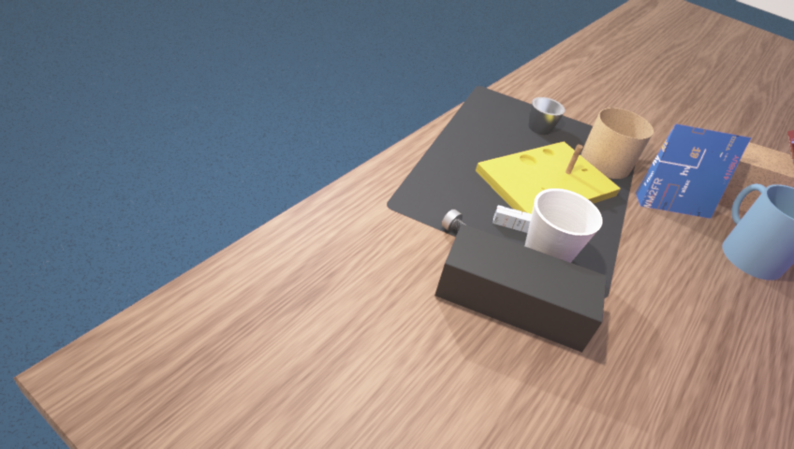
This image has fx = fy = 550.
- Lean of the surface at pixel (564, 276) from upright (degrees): 90
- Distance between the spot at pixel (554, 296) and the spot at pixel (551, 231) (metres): 0.095
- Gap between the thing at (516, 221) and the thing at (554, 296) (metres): 0.095
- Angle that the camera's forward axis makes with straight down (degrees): 48
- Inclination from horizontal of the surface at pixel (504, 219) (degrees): 89
